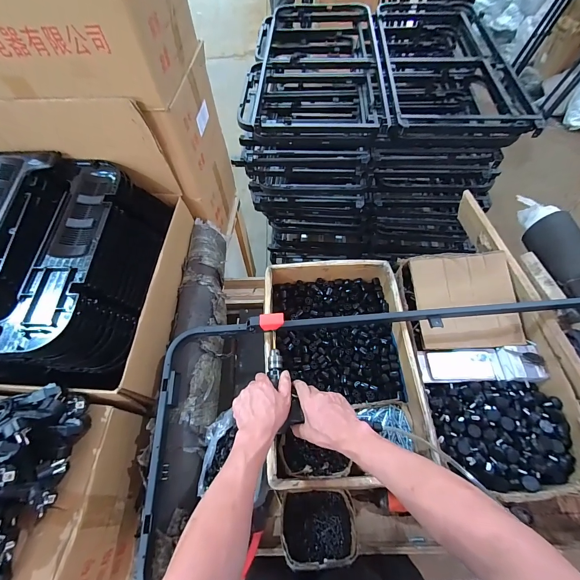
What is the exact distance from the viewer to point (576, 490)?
1.862 feet

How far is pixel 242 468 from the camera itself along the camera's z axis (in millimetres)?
455

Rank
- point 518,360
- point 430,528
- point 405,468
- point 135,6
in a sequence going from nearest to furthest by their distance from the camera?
point 430,528 < point 405,468 < point 135,6 < point 518,360

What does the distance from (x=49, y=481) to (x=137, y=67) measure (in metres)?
0.737

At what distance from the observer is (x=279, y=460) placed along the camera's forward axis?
0.675 meters

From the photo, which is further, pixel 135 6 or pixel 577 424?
pixel 577 424

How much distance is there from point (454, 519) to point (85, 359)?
681mm

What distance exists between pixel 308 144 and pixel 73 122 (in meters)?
0.770

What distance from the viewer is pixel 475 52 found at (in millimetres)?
1418

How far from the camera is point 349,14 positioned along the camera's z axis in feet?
5.218

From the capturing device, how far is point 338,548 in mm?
640

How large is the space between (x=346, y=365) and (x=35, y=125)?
0.962 m

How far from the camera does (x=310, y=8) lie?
1.615 meters

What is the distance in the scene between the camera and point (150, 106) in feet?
2.056

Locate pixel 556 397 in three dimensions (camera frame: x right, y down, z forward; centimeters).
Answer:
(63.3, 25.6, 70.2)

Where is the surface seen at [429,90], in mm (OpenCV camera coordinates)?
(669, -953, 1411)

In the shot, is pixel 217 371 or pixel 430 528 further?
pixel 217 371

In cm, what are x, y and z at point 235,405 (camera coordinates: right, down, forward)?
(-10.6, 22.4, 57.4)

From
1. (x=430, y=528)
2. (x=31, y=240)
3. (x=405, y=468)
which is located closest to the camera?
(x=430, y=528)

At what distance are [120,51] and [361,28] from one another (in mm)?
1511

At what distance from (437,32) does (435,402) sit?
2.064m

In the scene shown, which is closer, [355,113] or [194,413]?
[194,413]

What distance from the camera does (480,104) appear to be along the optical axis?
4.423 feet
